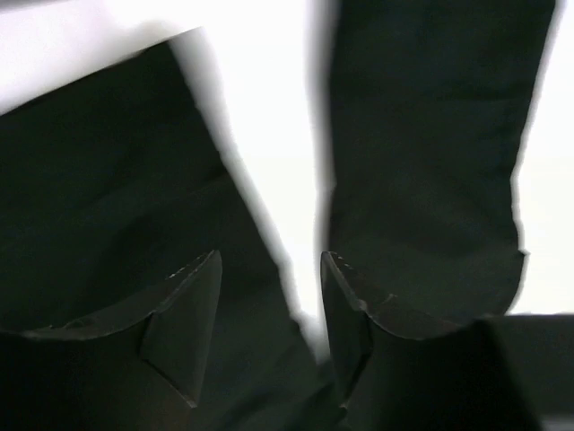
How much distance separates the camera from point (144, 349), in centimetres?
About 6.7 centimetres from the camera.
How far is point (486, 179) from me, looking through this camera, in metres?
I'd estimate 0.322 metres.
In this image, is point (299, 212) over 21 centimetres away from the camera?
yes
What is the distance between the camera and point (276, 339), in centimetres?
About 31.1 centimetres from the camera.
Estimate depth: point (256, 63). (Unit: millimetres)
Looks like 219 millimetres.
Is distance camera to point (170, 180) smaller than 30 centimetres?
yes
